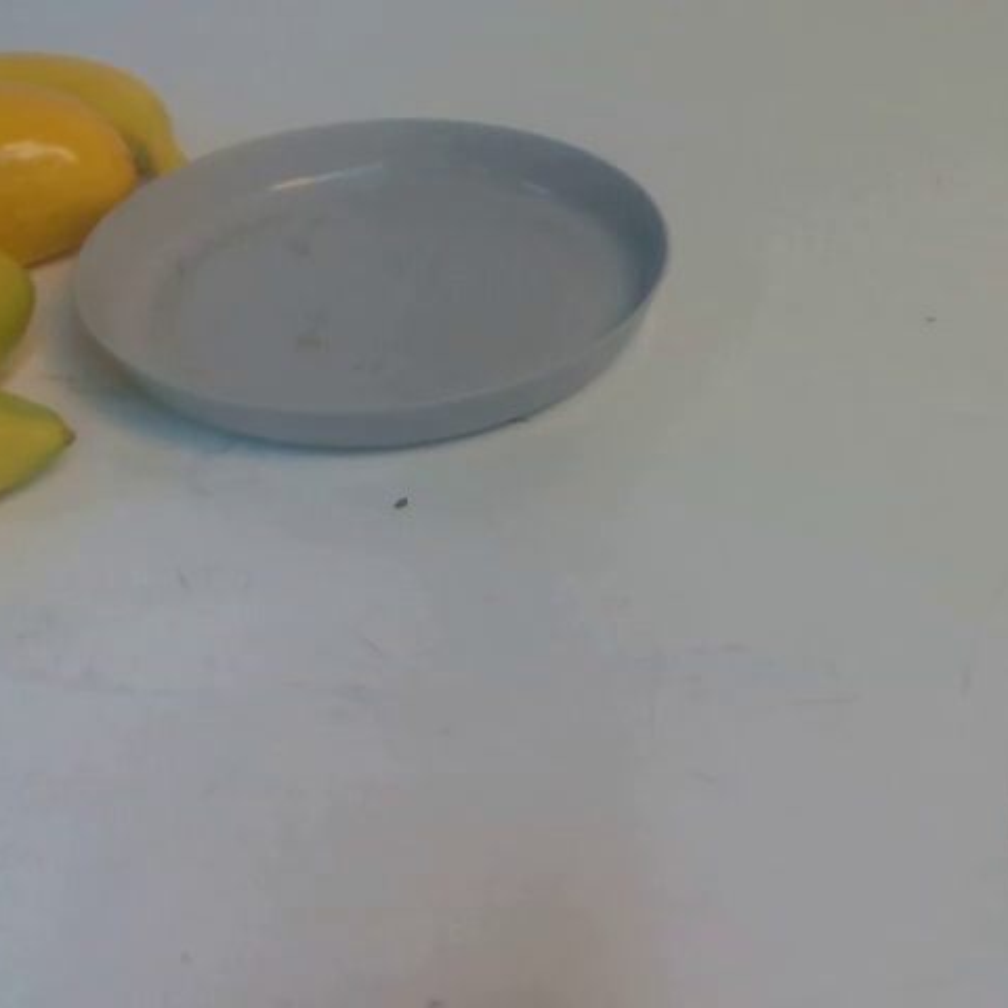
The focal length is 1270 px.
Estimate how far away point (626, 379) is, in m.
0.409
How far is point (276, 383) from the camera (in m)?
0.399
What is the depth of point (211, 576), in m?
0.338
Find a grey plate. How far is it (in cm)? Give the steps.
Pixel: (381, 276)
Endpoints: (74, 310), (664, 261)
Size in the image = sqrt((664 - 74)^2 + (310 - 261)^2) = 592 px
Physical size: about 19.0 cm
Distance from the camera = focal length * physical size / size in the image = 1270 * 19.0 / 592 = 40.8 cm
